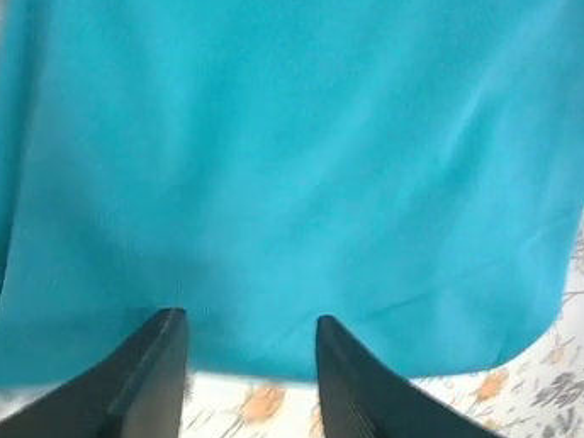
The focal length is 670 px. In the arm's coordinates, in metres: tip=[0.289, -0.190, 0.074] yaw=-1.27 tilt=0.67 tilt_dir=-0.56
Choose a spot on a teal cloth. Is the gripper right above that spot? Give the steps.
Teal cloth: at (316, 73)
Where the gripper would land: (152, 238)
Gap right in the image ≈ 0.053 m
Gap up in the image ≈ 0.041 m
Image right, in the arm's axes = (cos(yaw), sin(yaw)) = (cos(-1.27), sin(-1.27)) = (0.296, -0.955)
Image up, in the arm's axes = (-sin(yaw), cos(yaw)) = (0.955, 0.296)
Move = gap right × image right + gap up × image up = 0.053 × (0.296, -0.955) + 0.041 × (0.955, 0.296) = (0.055, -0.038) m
Target = tip + move = (0.289, -0.190) + (0.055, -0.038) = (0.344, -0.228) m
Distance to move = √(0.055² + (-0.038)²) = 0.067 m
Lined up (within 0.02 m)? 0.067 ≥ 0.02, so no
